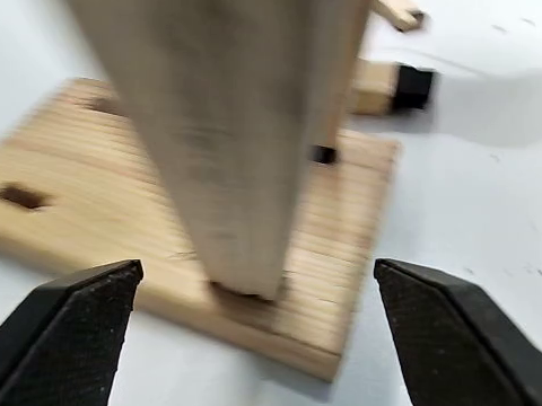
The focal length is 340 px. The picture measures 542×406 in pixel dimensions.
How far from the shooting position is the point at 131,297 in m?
0.089

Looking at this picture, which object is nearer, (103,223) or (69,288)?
(69,288)

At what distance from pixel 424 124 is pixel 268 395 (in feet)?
0.699

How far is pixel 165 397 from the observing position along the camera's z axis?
14.3 cm

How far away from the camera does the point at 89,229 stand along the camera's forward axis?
0.562 ft

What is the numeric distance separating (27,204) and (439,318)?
211mm

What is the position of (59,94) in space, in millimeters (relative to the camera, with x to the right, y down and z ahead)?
(-153, -78, 249)

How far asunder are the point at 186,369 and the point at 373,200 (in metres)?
0.127

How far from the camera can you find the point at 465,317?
6.3cm

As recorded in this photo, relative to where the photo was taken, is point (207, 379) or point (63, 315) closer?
point (63, 315)

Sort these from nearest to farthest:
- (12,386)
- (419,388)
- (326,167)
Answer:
(12,386) → (419,388) → (326,167)

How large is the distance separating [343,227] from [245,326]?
7.0 cm

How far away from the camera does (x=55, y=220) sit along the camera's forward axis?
0.175 metres

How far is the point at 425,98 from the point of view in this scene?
25.6 cm

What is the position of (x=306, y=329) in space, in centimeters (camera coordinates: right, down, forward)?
(1.5, 5.3, 14.0)

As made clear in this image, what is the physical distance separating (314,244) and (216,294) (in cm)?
5.3

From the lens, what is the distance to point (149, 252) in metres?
0.162

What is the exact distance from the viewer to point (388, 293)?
9.2cm

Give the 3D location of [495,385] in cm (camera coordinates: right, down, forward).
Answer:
(3.5, 2.9, 5.4)

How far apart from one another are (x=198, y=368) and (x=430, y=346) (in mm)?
116

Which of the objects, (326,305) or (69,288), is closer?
(69,288)

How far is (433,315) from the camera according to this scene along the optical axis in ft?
0.233

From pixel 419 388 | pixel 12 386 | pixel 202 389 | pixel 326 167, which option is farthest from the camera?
pixel 326 167
